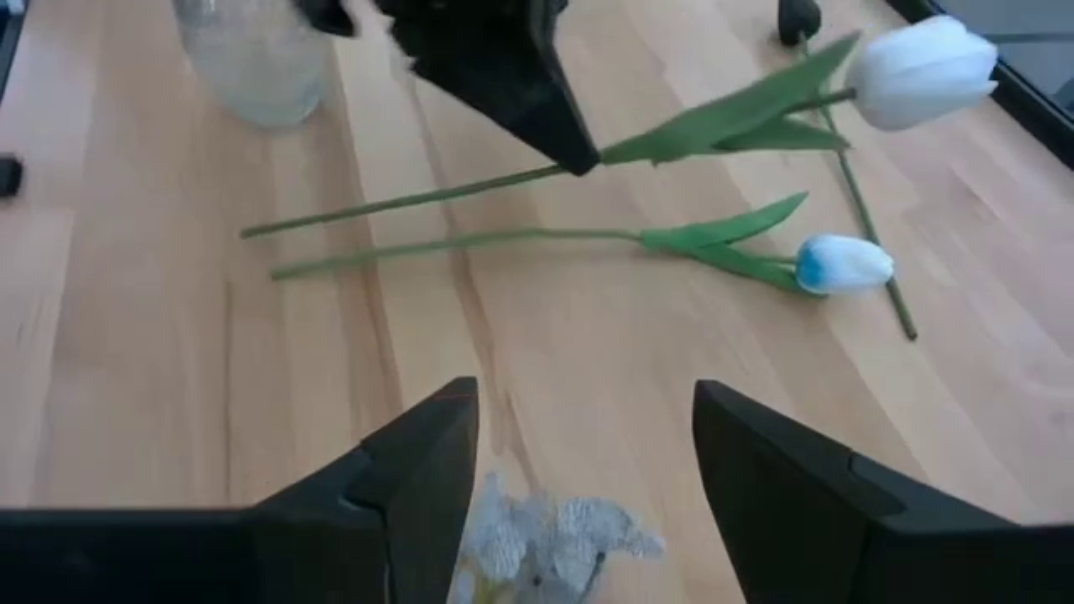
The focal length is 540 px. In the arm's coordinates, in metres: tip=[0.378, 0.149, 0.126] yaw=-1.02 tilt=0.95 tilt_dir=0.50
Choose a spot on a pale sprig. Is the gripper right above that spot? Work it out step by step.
Pale sprig: at (546, 536)
Going straight down, the gripper lands at: (547, 511)
Error right in the image ~ -0.001 m
Error up in the image ~ -0.009 m
Image right, in the arm's axes = (cos(yaw), sin(yaw)) = (cos(-1.02), sin(-1.02)) = (0.523, -0.852)
Image up, in the arm's axes = (-sin(yaw), cos(yaw)) = (0.852, 0.523)
Move = error right * image right + error up * image up = -0.001 * (0.523, -0.852) + (-0.009) * (0.852, 0.523) = (-0.008, -0.004) m
Target = tip + move = (0.378, 0.149) + (-0.008, -0.004) = (0.370, 0.145) m
Length of the move = sqrt((-0.008)**2 + (-0.004)**2) = 0.009 m
Lined up (within 0.02 m)? 0.009 < 0.02, so yes
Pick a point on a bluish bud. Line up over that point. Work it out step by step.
Bluish bud: at (839, 265)
Going straight down, the gripper lands at: (547, 511)
Error right in the image ~ 0.158 m
Error up in the image ~ 0.132 m
Image right, in the arm's axes = (cos(yaw), sin(yaw)) = (cos(-1.02), sin(-1.02)) = (0.523, -0.852)
Image up, in the arm's axes = (-sin(yaw), cos(yaw)) = (0.852, 0.523)
Move = error right * image right + error up * image up = 0.158 * (0.523, -0.852) + 0.132 * (0.852, 0.523) = (0.195, -0.066) m
Target = tip + move = (0.378, 0.149) + (0.195, -0.066) = (0.573, 0.083) m
Length of the move = sqrt(0.195**2 + (-0.066)**2) = 0.206 m
Lined up to begin with (within 0.02 m)? 0.206 >= 0.02, so no
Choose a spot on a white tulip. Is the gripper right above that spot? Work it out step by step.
White tulip: at (915, 74)
Going straight down, the gripper lands at: (547, 511)
Error right in the image ~ 0.149 m
Error up in the image ~ 0.162 m
Image right, in the arm's axes = (cos(yaw), sin(yaw)) = (cos(-1.02), sin(-1.02)) = (0.523, -0.852)
Image up, in the arm's axes = (-sin(yaw), cos(yaw)) = (0.852, 0.523)
Move = error right * image right + error up * image up = 0.149 * (0.523, -0.852) + 0.162 * (0.852, 0.523) = (0.216, -0.042) m
Target = tip + move = (0.378, 0.149) + (0.216, -0.042) = (0.594, 0.107) m
Length of the move = sqrt(0.216**2 + (-0.042)**2) = 0.220 m
Lined up (within 0.02 m)? 0.220 >= 0.02, so no
